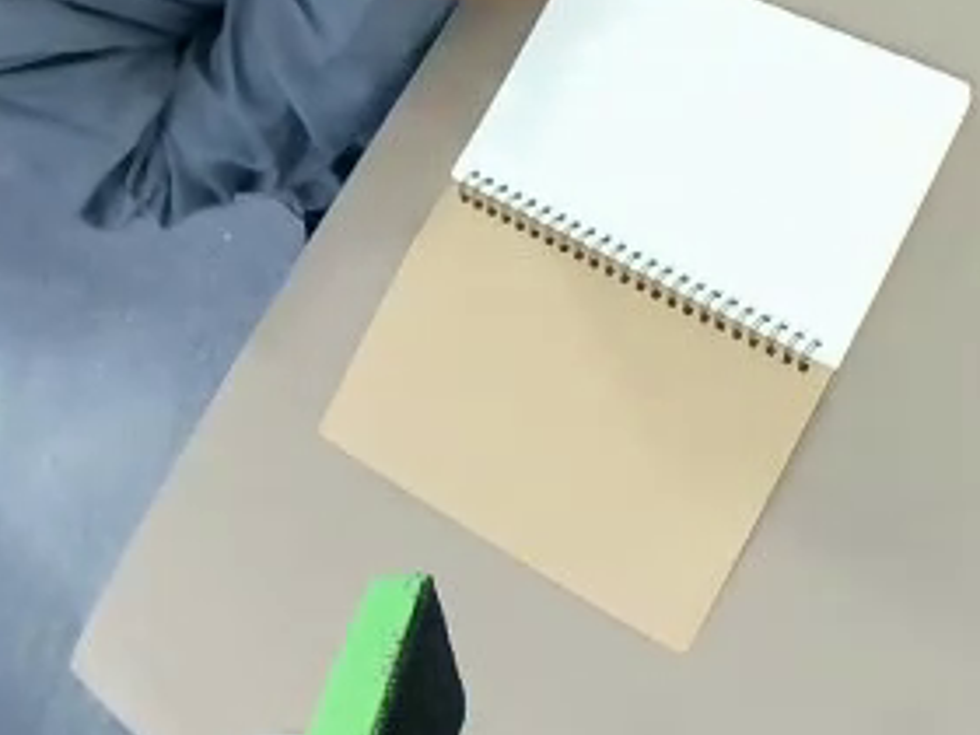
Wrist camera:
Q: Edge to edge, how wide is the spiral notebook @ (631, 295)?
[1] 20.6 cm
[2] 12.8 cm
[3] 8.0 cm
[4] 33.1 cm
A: 1
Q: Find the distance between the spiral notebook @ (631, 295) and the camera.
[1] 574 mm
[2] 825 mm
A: 1
